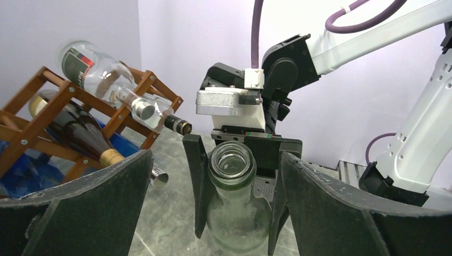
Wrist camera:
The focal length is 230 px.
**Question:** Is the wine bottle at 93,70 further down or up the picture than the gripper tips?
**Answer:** up

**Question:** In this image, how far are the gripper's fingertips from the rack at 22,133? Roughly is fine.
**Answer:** 36 centimeters

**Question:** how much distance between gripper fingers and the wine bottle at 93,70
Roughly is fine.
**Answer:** 39 centimeters

